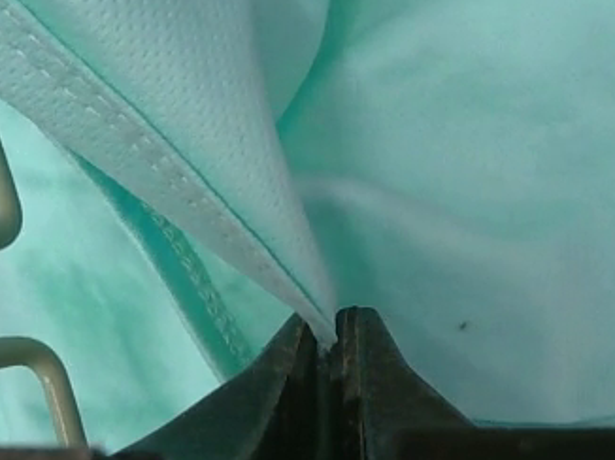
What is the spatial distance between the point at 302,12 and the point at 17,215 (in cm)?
13.0

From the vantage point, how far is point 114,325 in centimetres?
24.4

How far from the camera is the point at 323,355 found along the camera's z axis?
5.13 inches

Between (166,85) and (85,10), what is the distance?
0.016 metres

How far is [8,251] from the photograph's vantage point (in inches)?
10.26

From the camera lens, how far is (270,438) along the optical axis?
0.282 ft

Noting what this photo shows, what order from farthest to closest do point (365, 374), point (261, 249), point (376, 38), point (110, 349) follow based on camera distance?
point (110, 349) > point (376, 38) > point (261, 249) > point (365, 374)

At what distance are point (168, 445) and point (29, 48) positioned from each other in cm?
6.1

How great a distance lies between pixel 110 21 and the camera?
0.371ft

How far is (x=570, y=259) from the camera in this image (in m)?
0.176

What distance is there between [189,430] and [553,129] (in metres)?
0.130

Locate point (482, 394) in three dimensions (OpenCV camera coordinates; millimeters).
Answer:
(44, 41, 183)

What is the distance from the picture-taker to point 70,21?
11.0 cm

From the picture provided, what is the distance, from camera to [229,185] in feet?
0.414

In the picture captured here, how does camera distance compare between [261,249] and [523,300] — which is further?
[523,300]

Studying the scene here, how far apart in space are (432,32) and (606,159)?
0.056 m

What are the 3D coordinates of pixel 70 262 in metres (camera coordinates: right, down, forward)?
(-0.077, 0.011, 0.251)

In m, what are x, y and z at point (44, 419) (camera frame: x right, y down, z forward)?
(-0.088, 0.064, 0.256)

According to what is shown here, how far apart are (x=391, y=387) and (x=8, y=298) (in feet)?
0.642

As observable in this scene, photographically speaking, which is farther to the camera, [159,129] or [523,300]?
[523,300]

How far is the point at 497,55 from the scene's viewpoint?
0.613 ft

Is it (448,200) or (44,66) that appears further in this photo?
(448,200)

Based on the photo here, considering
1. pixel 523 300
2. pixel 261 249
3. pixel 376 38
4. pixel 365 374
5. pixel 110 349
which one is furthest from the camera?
pixel 110 349
